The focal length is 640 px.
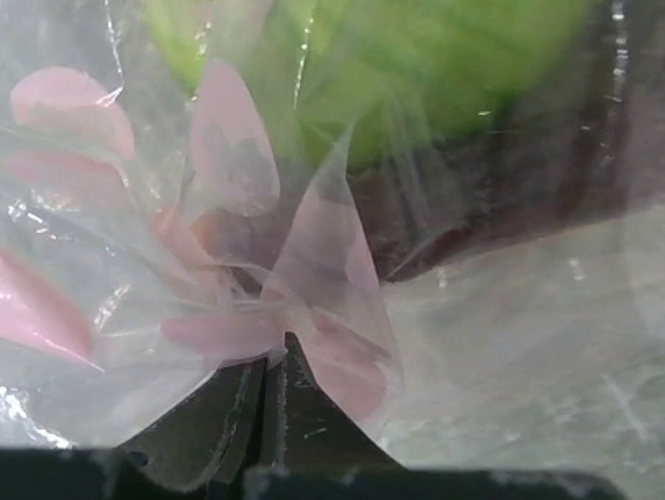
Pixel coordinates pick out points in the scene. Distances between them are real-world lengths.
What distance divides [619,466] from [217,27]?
0.215 m

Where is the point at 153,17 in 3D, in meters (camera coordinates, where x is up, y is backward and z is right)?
(0.072, -0.197, -0.056)

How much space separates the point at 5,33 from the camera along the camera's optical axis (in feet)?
0.673

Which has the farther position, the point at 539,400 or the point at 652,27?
the point at 539,400

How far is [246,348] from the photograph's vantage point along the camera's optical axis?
127mm

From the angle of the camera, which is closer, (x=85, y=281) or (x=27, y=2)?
(x=27, y=2)

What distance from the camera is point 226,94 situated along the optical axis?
0.198 meters

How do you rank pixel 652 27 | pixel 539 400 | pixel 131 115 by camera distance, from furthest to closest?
pixel 539 400 → pixel 131 115 → pixel 652 27

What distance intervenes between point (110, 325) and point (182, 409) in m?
0.151

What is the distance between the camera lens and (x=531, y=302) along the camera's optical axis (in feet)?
0.738

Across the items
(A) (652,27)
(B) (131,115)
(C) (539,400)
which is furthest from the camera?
(C) (539,400)

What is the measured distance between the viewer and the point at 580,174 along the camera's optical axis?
204 mm

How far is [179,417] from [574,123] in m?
0.153

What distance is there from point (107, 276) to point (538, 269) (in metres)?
0.153

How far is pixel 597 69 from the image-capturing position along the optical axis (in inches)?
7.37

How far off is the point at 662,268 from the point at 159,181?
17.1cm

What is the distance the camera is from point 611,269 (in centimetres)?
21.8

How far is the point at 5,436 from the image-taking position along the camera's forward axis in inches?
10.24

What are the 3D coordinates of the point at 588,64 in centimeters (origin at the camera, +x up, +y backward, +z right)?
(5.2, -18.6, 7.2)

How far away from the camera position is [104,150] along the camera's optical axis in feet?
0.722

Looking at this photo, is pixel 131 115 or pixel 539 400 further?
pixel 539 400

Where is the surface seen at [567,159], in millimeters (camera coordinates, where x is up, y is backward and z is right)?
(28, -201, 72)

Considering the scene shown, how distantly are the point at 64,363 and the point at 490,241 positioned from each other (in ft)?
0.541
